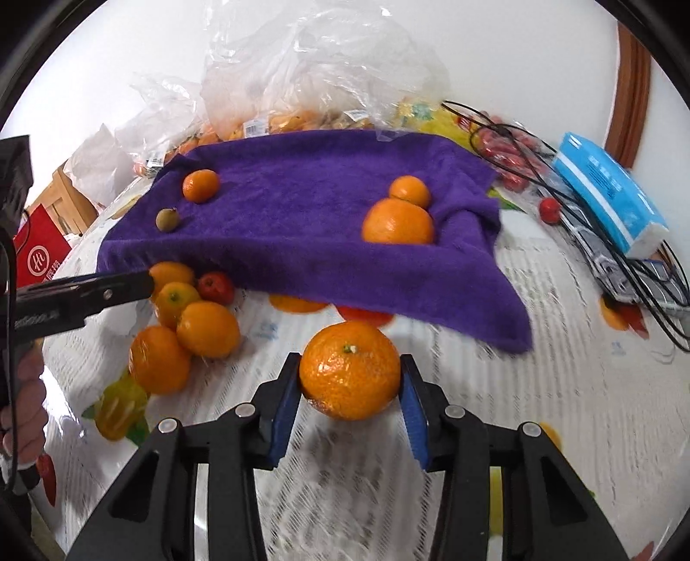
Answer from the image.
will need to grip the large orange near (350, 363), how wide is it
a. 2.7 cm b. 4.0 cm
b
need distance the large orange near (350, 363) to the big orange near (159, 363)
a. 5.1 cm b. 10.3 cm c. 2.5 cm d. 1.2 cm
b
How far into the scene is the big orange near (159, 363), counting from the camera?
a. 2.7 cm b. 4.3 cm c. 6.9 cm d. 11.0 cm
d
